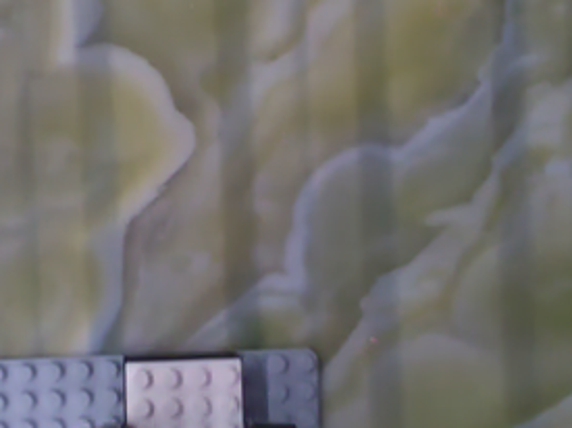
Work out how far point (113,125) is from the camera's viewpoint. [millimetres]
263 millimetres.
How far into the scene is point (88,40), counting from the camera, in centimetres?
26.0 centimetres.
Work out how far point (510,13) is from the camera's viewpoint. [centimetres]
27.6 centimetres.
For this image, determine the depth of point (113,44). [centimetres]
26.1 centimetres.
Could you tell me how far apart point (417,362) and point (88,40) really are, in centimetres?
13.2 centimetres.
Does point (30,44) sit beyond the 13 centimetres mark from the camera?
Yes.
